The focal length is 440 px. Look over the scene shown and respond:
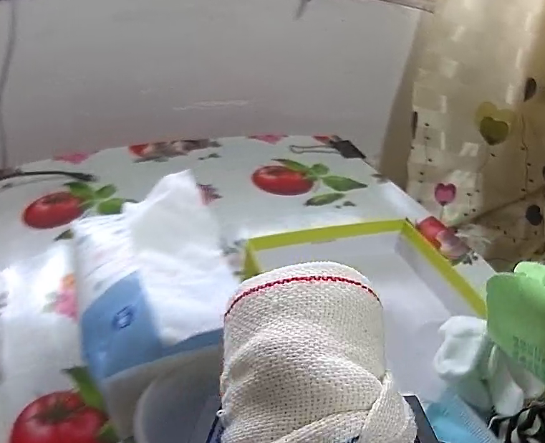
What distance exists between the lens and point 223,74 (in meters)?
0.616

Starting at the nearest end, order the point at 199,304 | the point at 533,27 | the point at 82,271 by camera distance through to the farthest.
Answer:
the point at 199,304
the point at 82,271
the point at 533,27

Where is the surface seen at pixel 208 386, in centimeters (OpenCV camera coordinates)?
(-3.1, 7.5, 19.3)

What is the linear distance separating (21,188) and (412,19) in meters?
0.606

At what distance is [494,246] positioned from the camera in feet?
2.311

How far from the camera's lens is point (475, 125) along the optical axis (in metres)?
0.656

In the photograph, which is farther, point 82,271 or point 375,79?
point 375,79

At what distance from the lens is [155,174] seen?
472mm

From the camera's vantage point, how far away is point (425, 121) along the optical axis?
67.3 centimetres

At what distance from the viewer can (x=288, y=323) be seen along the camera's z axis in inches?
3.94

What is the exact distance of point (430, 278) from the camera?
35.4 centimetres

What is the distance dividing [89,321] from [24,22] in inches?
18.94

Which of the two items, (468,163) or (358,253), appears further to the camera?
(468,163)

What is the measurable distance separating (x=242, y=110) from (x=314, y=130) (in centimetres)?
12.8

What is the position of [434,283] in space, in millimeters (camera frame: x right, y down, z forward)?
(136, 50, 351)

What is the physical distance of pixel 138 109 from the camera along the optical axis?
60.5 cm

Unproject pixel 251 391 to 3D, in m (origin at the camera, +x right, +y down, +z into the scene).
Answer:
(-0.005, 0.037, 0.092)

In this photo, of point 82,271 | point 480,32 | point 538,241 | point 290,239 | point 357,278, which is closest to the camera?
point 357,278

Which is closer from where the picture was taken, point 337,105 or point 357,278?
point 357,278

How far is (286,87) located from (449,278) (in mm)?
424

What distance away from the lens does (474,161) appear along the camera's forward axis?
27.31 inches

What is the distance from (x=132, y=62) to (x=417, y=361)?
51.8 cm

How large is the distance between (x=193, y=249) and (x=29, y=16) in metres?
0.462
